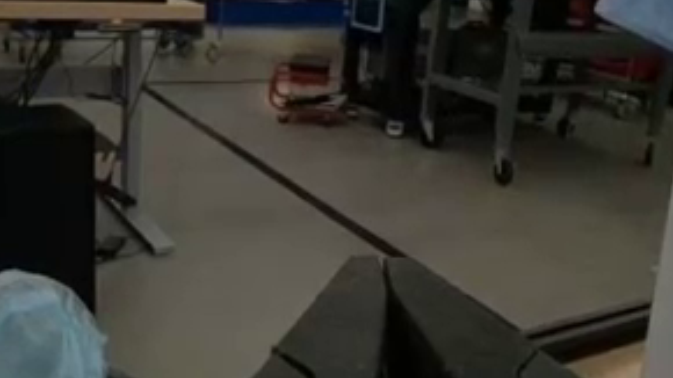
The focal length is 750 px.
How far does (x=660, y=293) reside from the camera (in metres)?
0.306

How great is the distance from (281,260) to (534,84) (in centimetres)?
170.4

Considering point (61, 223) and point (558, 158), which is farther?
point (558, 158)

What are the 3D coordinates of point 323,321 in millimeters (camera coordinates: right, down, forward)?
(-2, 15, 84)

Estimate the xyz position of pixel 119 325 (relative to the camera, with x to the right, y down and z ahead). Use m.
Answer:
(-0.608, 0.382, 2.100)

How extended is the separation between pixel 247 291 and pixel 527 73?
208.6 centimetres

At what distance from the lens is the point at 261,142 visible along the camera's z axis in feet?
12.719

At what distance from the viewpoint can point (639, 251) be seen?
2.940 m

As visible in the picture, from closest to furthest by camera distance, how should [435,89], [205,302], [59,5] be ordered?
[59,5]
[205,302]
[435,89]

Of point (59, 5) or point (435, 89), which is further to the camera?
point (435, 89)

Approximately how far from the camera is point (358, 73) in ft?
13.826

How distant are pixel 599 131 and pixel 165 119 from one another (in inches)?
104.10

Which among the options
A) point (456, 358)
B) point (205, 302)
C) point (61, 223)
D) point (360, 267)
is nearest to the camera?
point (456, 358)

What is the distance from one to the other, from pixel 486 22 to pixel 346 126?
1.031 m

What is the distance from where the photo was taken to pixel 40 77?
2.282 metres

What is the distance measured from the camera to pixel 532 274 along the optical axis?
265.6 cm

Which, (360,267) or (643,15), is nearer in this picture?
(360,267)

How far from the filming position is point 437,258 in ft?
8.902

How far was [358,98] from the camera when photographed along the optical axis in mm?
4262

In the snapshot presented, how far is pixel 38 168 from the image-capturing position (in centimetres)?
181.2

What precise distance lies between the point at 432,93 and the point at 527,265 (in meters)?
1.382

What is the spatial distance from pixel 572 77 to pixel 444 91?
0.658m

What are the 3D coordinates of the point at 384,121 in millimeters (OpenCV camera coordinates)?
(257, -372, 4138)
